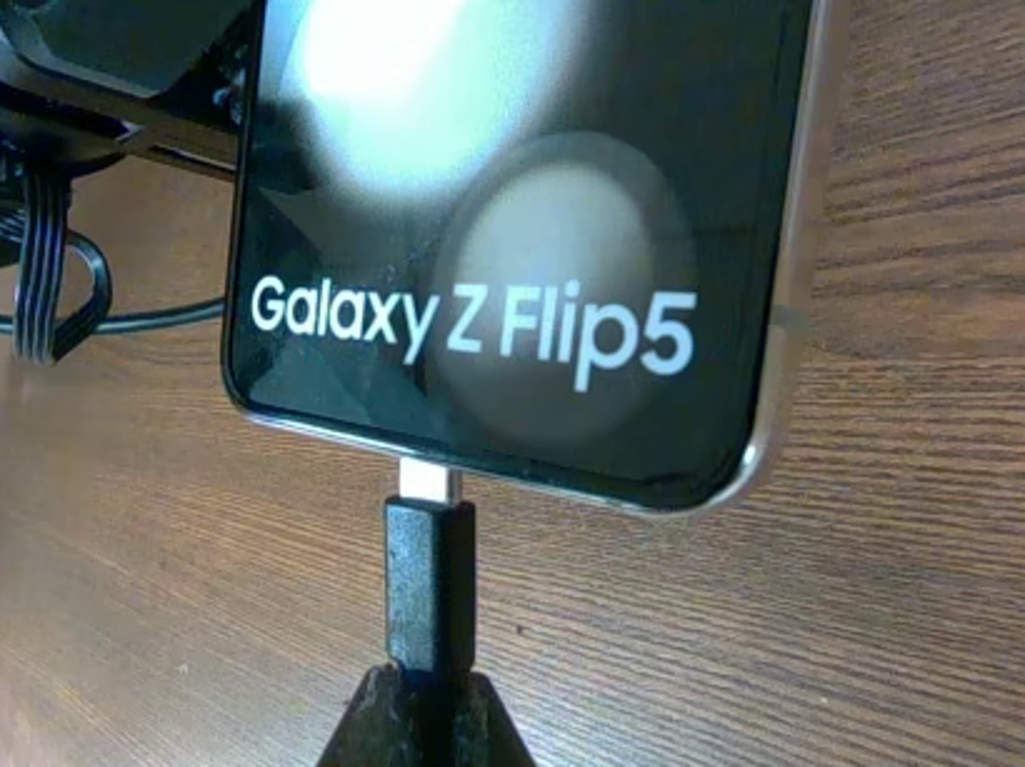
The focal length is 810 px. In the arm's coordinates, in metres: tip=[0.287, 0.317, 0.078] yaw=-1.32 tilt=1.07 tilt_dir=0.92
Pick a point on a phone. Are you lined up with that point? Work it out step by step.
Phone: at (536, 151)
Spot straight below the gripper: (805, 702)
Error right in the image: about 0.031 m (measured parallel to the ground, though from here the point appears left of the landing spot)
Error up in the image: about 0.053 m
Image right, in the arm's axes = (cos(yaw), sin(yaw)) = (cos(-1.32), sin(-1.32)) = (0.248, -0.969)
Image up, in the arm's axes = (-sin(yaw), cos(yaw)) = (0.969, 0.248)
Move = error right * image right + error up * image up = 0.031 * (0.248, -0.969) + 0.053 * (0.969, 0.248) = (0.059, -0.017) m
Goal = tip + move = (0.287, 0.317) + (0.059, -0.017) = (0.346, 0.300) m
Distance to move = sqrt(0.059^2 + (-0.017)^2) = 0.061 m
Lined up (within 0.02 m)? 0.061 >= 0.02, so no
